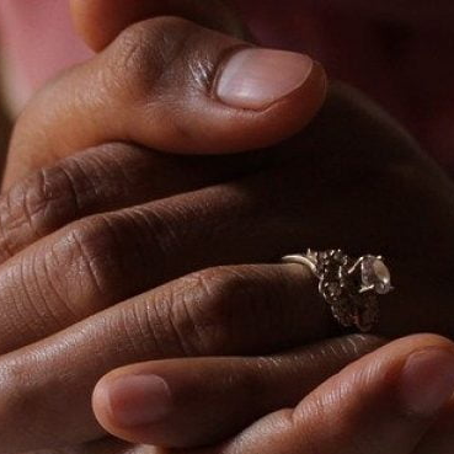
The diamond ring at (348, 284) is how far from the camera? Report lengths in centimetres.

36.0 centimetres

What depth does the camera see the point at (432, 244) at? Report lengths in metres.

0.373 metres

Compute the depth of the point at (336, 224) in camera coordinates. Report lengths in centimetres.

36.8 centimetres

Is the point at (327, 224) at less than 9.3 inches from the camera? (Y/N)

N

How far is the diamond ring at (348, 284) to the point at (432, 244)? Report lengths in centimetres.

2.1 centimetres

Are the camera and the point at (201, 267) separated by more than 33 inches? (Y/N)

N

